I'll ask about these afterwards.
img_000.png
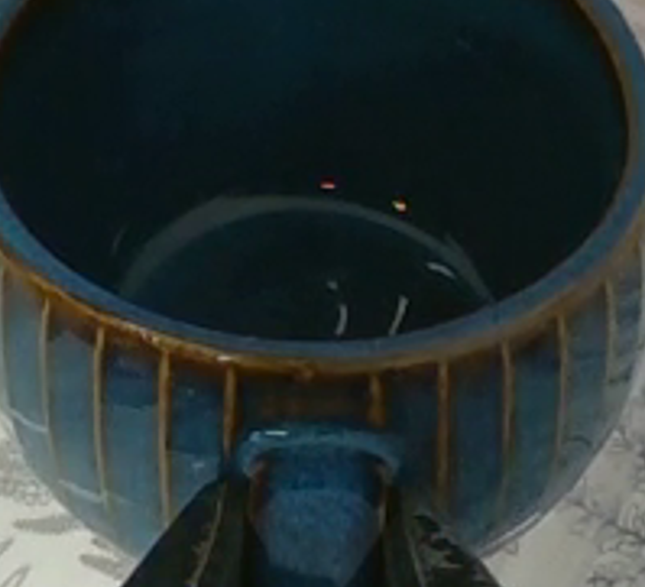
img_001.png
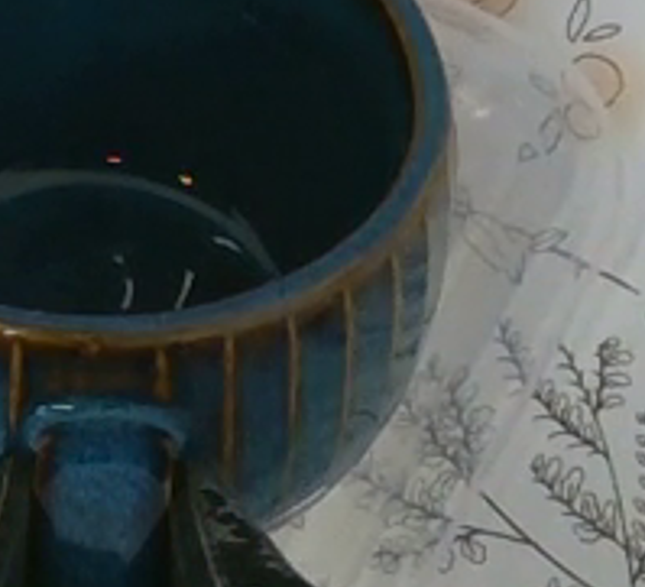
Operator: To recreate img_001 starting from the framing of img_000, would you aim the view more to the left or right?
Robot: Right.
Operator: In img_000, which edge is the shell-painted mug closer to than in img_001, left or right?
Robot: Right.
